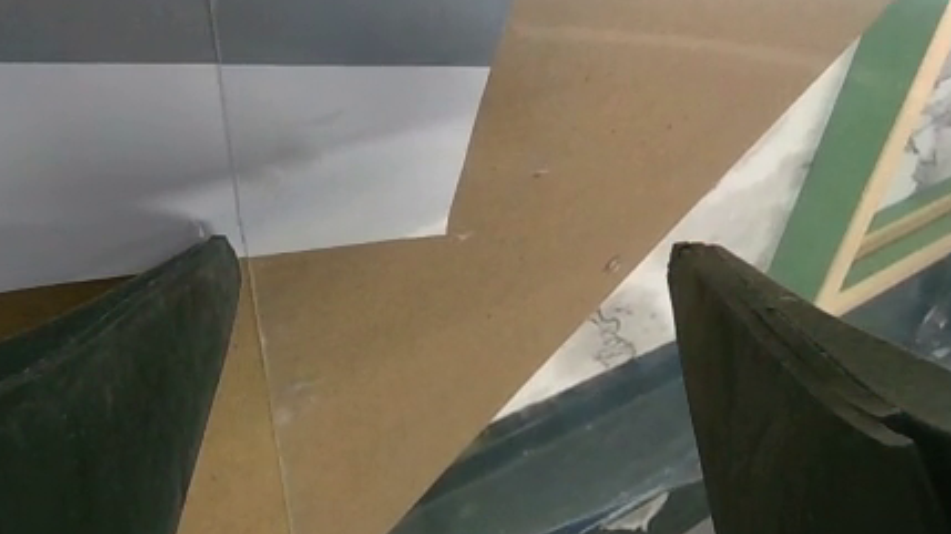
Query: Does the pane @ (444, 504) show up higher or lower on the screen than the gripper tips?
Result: lower
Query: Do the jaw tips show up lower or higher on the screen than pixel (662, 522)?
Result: higher
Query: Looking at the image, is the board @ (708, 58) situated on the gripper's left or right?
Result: right
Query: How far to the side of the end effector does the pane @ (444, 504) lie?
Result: 0.8 cm left
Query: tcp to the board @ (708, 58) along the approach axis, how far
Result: 7.0 cm
